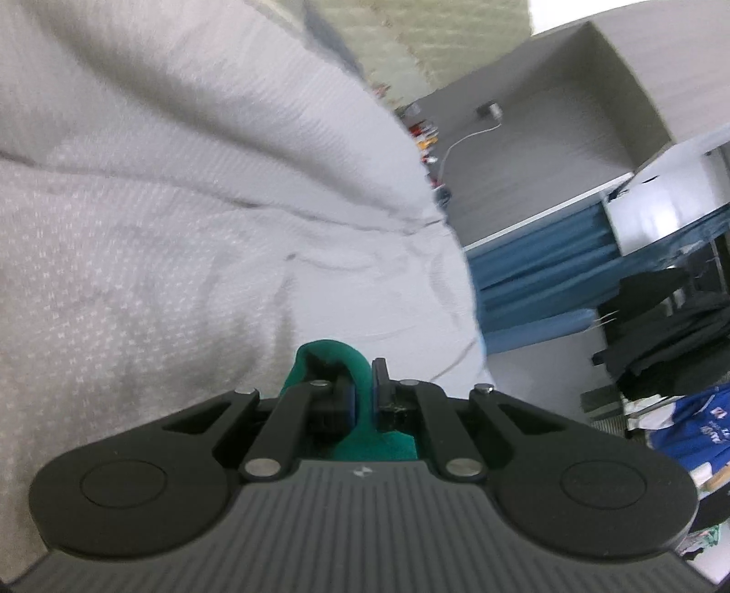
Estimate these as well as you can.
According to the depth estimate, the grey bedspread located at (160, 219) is 16.6 centimeters from the camera.
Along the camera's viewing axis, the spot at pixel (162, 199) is 17.2 centimeters out.
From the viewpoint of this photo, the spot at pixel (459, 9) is 50.9 centimeters away.
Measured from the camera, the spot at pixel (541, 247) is 176.4 centimeters away.
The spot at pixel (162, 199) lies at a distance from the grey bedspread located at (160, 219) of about 1.5 centimeters.
